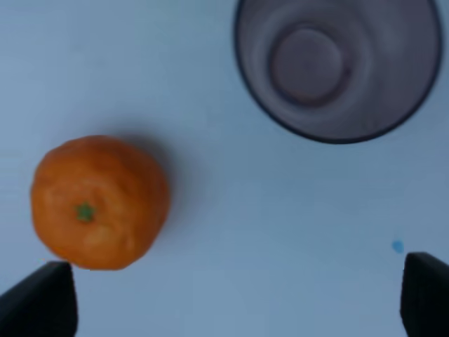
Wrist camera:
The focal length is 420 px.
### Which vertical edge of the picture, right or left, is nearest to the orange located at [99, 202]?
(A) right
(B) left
(B)

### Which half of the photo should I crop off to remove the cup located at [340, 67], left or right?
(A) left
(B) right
(B)

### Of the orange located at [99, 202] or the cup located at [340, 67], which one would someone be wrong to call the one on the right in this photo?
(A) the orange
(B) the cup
(A)

